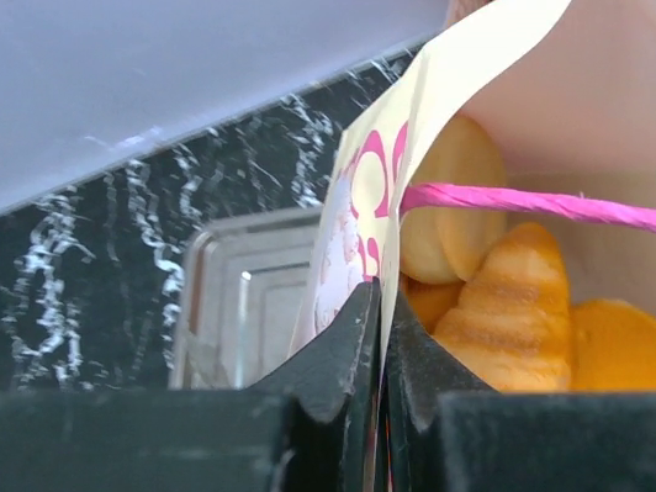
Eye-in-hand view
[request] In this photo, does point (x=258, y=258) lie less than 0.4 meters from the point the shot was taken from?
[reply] Nope
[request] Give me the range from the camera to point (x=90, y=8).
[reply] The camera is separated from point (x=90, y=8) by 0.563 meters.
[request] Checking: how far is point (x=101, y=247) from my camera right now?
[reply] The camera sees point (x=101, y=247) at a depth of 0.642 meters.
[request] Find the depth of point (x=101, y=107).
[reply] The distance between the lens and point (x=101, y=107) is 0.660 meters.
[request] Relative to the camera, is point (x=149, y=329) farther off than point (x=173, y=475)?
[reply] Yep
